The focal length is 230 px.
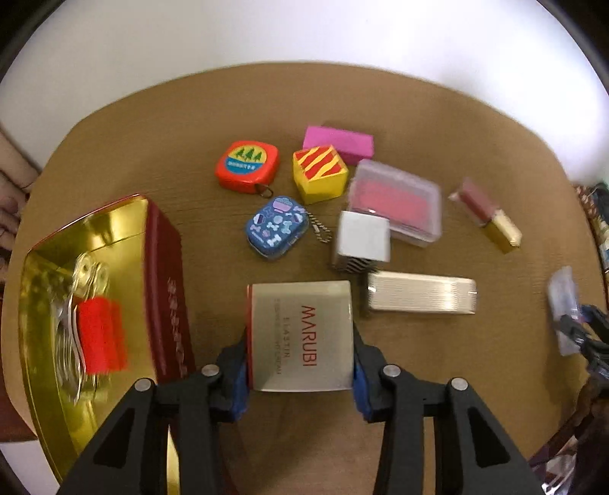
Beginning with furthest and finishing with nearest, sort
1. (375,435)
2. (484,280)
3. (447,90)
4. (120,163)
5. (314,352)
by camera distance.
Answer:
(447,90)
(120,163)
(484,280)
(375,435)
(314,352)

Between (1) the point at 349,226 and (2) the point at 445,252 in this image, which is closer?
(1) the point at 349,226

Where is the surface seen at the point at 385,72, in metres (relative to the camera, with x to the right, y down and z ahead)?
(0.140, -0.315, 0.280)

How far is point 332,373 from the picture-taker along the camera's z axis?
87mm

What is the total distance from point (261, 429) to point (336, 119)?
0.979 feet

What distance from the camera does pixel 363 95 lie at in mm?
248

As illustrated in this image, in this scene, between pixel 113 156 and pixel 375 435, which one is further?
pixel 113 156

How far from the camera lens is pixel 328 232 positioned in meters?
0.178

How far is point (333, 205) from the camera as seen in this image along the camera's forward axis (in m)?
0.185

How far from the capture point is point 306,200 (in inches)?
6.96

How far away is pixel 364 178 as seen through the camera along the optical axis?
0.557ft

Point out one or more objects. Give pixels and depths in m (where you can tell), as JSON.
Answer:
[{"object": "clear lidded box", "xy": [396, 206]}, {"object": "open gold tin", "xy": [95, 236]}, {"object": "ribbed silver case", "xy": [421, 297], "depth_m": 0.139}, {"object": "red tape measure", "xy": [247, 166], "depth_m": 0.177}, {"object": "pink block", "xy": [339, 144]}, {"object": "cream MARUBI box", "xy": [301, 335], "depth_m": 0.093}]

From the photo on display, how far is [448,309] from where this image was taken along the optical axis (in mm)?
136

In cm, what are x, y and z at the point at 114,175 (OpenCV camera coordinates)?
(-23.8, -11.0, 21.5)

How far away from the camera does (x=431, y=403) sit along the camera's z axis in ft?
0.207

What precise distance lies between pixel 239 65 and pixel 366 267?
39.9cm

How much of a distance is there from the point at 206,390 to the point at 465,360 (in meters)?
0.184
